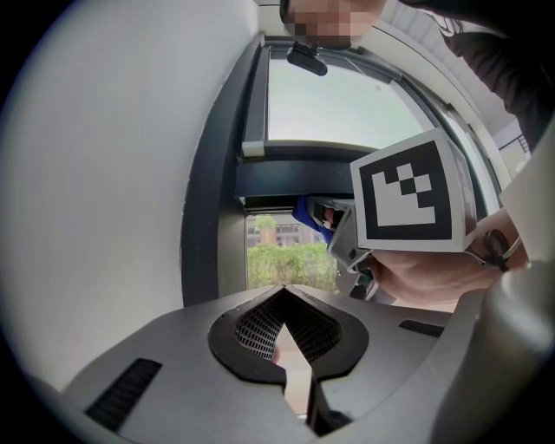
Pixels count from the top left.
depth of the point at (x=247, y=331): 2 inches.
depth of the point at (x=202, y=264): 5 inches.
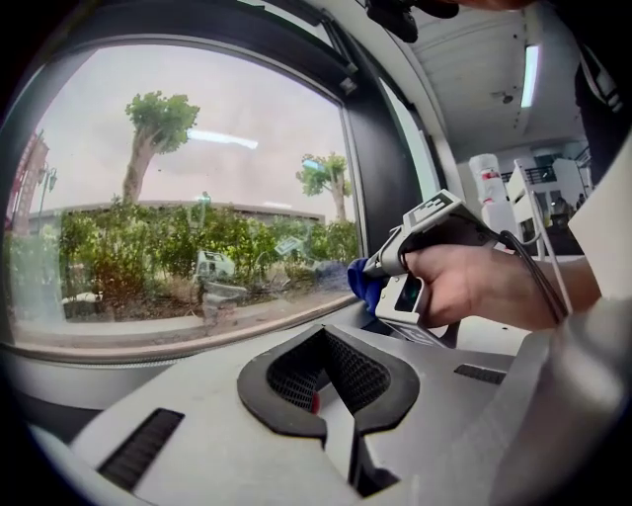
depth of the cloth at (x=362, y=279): 10 inches.
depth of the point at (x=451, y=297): 4 inches.
